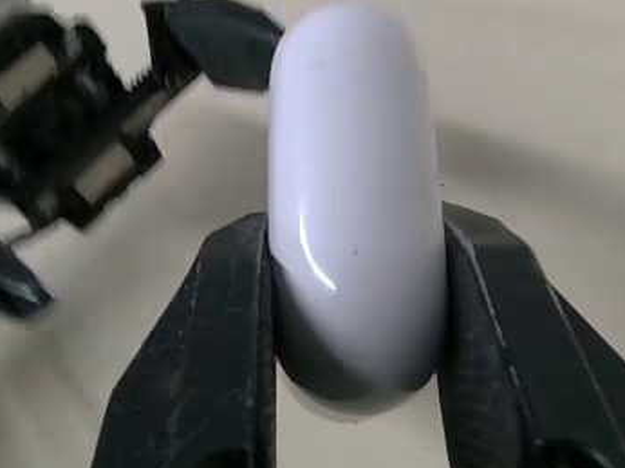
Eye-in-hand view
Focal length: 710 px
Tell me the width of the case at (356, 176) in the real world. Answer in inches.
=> 0.8 in
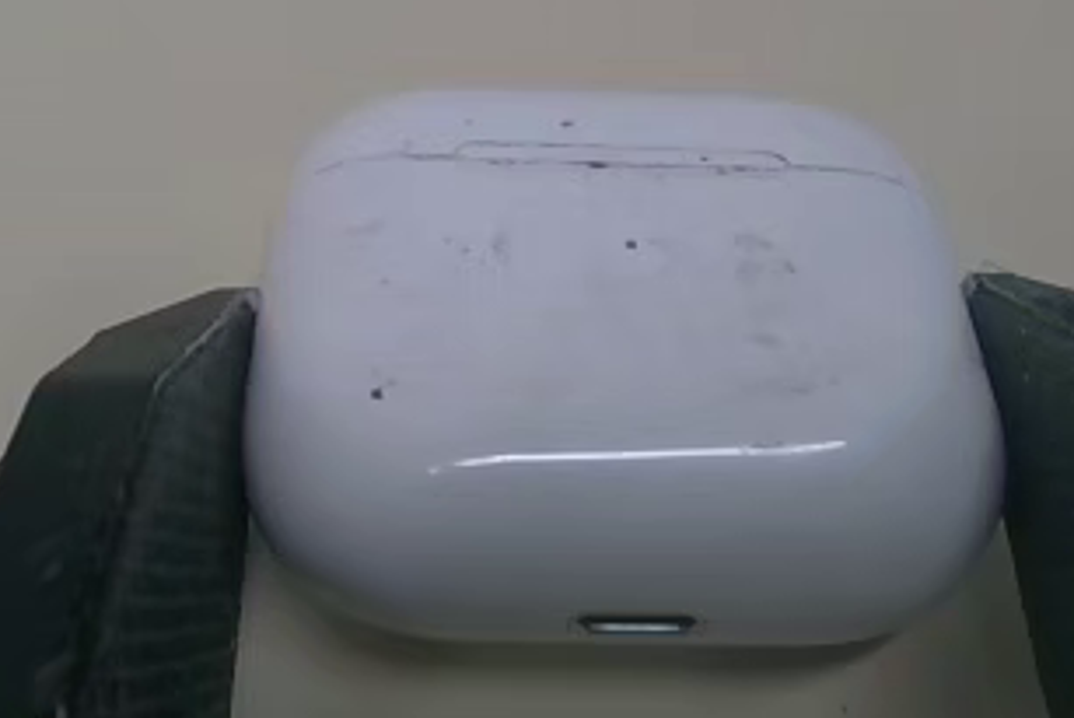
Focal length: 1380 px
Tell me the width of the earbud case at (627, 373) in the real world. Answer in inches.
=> 1.9 in
